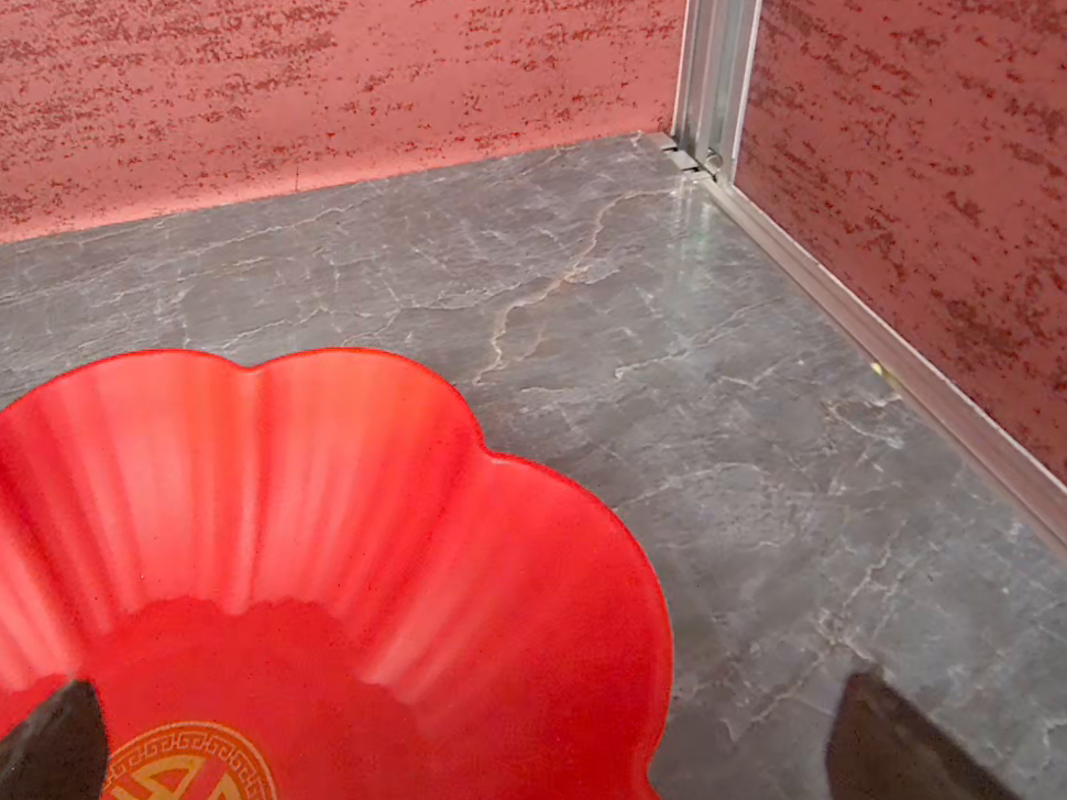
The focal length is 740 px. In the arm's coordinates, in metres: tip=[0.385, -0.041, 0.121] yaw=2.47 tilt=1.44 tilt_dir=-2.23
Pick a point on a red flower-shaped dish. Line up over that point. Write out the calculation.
Red flower-shaped dish: at (267, 530)
Spot straight below the gripper: below the picture
Offset right in the picture ~ -0.069 m
Offset up in the picture ~ 0.114 m
Picture right, in the arm's axes = (cos(yaw), sin(yaw)) = (cos(2.47), sin(2.47)) = (-0.783, 0.622)
Picture up, in the arm's axes = (-sin(yaw), cos(yaw)) = (-0.622, -0.783)
Move = offset right * picture right + offset up * picture up = -0.069 * (-0.783, 0.622) + 0.114 * (-0.622, -0.783) = (-0.017, -0.132) m
Goal = tip + move = (0.385, -0.041) + (-0.017, -0.132) = (0.368, -0.173) m
Length of the move = sqrt((-0.017)**2 + (-0.132)**2) = 0.133 m
Lined up before moving (within 0.02 m)? 0.133 >= 0.02, so no
